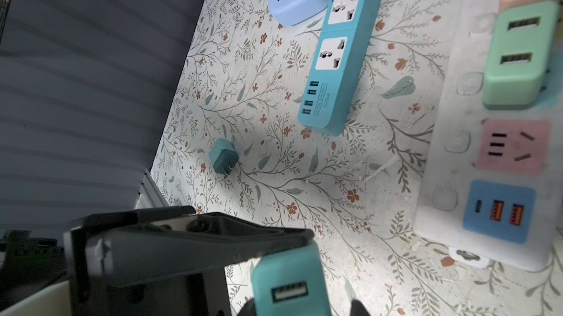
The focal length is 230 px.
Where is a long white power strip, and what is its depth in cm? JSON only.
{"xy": [488, 208], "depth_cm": 15.9}
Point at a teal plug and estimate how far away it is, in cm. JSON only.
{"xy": [525, 28], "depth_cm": 12.4}
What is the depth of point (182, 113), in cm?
54.9
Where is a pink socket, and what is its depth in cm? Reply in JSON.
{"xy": [515, 140], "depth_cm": 15.5}
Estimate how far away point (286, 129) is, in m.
0.330
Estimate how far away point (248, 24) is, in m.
0.423
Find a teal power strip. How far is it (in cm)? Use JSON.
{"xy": [353, 10], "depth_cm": 24.9}
